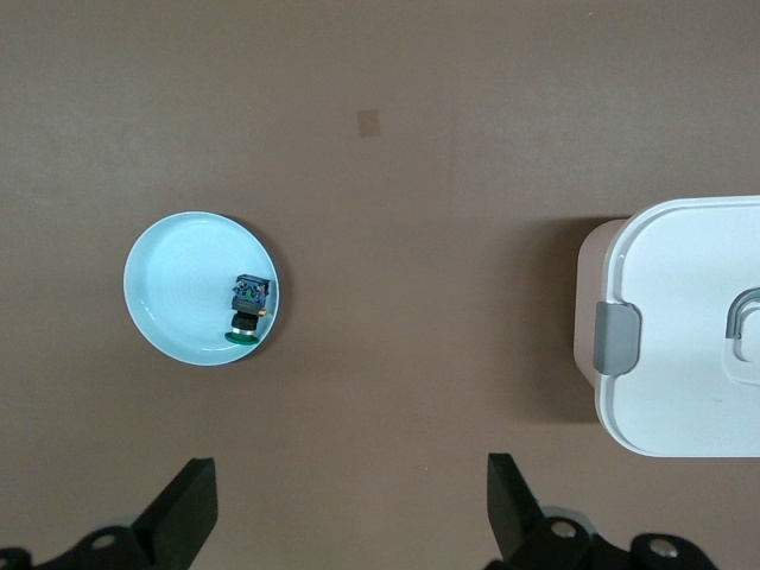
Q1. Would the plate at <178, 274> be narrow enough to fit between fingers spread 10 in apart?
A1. yes

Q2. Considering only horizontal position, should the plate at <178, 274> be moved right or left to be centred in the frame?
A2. right

